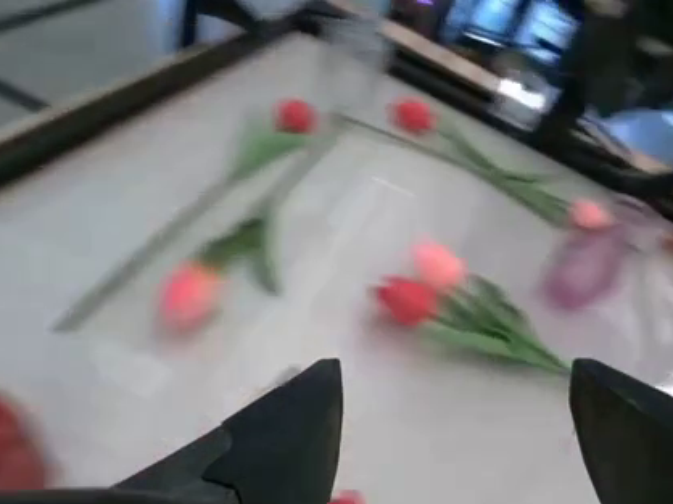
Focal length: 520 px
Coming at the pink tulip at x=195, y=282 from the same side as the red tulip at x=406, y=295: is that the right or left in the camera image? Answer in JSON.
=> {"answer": "right"}
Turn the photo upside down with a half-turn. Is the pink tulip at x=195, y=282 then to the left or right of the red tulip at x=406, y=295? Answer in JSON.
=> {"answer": "right"}
